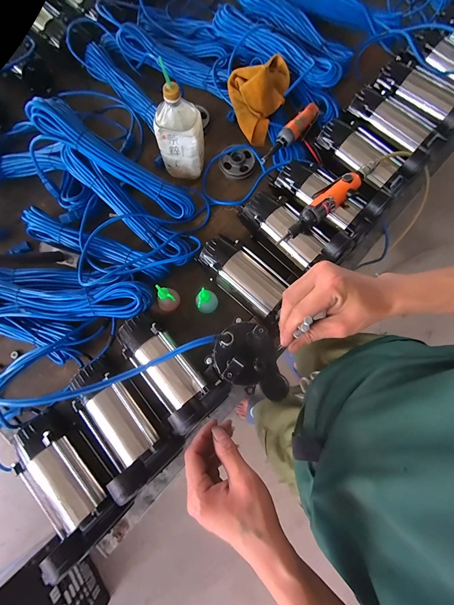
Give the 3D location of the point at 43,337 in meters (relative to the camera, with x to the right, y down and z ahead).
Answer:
(-0.383, 0.073, 0.573)

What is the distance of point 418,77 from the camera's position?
0.683 m

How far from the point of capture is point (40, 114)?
522 millimetres

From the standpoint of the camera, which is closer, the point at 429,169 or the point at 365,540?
the point at 365,540

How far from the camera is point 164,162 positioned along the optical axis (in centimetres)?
65.6

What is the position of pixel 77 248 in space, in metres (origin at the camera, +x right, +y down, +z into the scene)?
(-0.338, -0.123, 0.620)

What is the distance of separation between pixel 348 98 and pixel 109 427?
1.015 m

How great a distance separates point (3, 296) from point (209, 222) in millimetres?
465

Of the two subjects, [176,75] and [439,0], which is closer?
[176,75]

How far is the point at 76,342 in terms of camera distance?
1.870ft

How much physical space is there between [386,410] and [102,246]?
607mm

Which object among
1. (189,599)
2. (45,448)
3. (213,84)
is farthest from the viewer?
(189,599)

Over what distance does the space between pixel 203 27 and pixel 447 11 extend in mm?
653

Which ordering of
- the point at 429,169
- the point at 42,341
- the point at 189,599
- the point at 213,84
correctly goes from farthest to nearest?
1. the point at 189,599
2. the point at 213,84
3. the point at 429,169
4. the point at 42,341

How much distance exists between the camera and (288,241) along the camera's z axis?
0.577 metres

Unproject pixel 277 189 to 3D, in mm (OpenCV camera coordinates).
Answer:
(116, -261, 630)

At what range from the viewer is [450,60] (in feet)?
2.290

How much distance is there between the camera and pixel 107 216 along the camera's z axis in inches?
26.54

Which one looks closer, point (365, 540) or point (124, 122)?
point (365, 540)

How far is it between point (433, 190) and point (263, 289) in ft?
5.440

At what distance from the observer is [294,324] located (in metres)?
0.290

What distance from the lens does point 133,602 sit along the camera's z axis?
1161mm

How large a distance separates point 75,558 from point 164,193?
2.165 ft
